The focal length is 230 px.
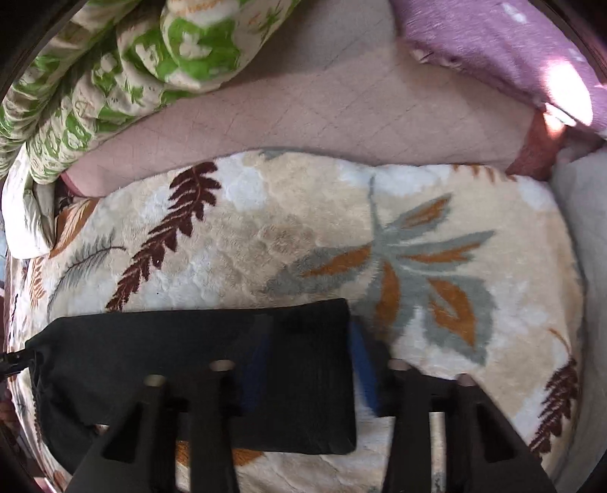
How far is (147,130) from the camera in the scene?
0.536 ft

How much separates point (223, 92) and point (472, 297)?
0.784 feet

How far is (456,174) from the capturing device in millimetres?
166

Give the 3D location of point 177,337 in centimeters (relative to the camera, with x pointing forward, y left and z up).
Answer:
(13.6, 9.2, -5.3)

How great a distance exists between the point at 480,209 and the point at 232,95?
0.726 ft

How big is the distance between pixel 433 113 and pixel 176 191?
24.5cm

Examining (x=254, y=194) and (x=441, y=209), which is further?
(x=254, y=194)

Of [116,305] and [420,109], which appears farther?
[116,305]

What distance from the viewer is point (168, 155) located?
19.6cm

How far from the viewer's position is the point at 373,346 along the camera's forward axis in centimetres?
8.8

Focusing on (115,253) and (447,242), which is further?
(115,253)

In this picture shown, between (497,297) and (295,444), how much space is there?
16.3 cm

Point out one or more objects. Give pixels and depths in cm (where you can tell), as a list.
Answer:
- blanket (341,227): 16.4 cm
- purple cloth (511,49)
- pants (197,364)

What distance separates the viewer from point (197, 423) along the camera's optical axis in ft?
0.16

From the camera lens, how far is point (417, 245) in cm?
15.2

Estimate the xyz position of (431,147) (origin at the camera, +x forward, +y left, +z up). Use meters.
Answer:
(0.163, -0.104, 0.097)

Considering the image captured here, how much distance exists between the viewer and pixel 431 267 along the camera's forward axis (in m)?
0.14

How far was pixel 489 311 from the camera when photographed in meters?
0.12
